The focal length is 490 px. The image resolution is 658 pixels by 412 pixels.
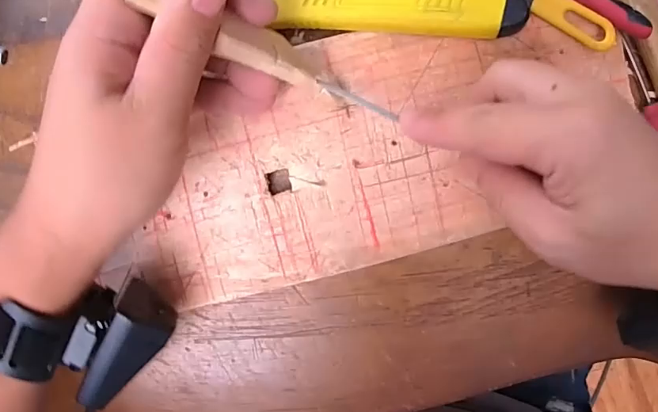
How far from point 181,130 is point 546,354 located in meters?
0.23

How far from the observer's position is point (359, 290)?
254 mm

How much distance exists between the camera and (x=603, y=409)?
99.0 cm

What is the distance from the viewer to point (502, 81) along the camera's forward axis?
0.638ft

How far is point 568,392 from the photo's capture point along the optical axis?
39.7 centimetres

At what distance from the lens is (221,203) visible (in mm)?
242

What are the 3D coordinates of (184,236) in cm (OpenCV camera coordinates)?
(-7.5, 1.6, 24.4)

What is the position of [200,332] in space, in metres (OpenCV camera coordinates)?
(-0.072, 0.071, 0.261)

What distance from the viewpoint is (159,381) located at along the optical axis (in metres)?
0.26

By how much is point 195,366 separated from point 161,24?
0.19m

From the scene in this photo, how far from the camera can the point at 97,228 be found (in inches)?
6.66

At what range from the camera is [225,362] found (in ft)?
0.85

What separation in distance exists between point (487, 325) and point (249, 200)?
0.473 feet

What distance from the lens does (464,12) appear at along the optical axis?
8.54 inches

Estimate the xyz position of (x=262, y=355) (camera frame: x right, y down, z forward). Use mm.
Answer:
(-38, 82, 259)
